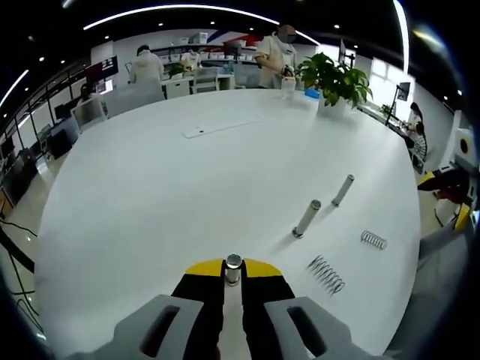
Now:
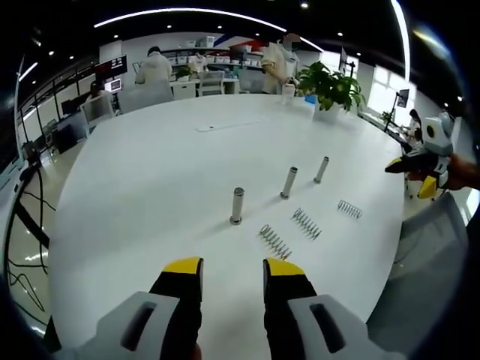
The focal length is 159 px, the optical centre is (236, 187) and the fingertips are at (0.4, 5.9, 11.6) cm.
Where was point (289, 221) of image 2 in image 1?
[303, 271]
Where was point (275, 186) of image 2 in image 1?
[282, 209]
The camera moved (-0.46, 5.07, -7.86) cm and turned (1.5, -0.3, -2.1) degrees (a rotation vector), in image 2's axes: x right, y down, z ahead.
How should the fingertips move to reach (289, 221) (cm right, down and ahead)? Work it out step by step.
Same point in image 1: (303, 271)
Lens distortion: too large to triangulate
Estimated depth: about 22.8 cm
Right of the camera: about 8.0 cm
Down from the camera: about 5.2 cm
From the fingertips = (right, down, depth) - fingertips = (8.0, 5.2, 22.8) - (0.4, 5.9, 11.6) = (7.6, -0.7, 11.2) cm
Is that point where the fingertips would close? no
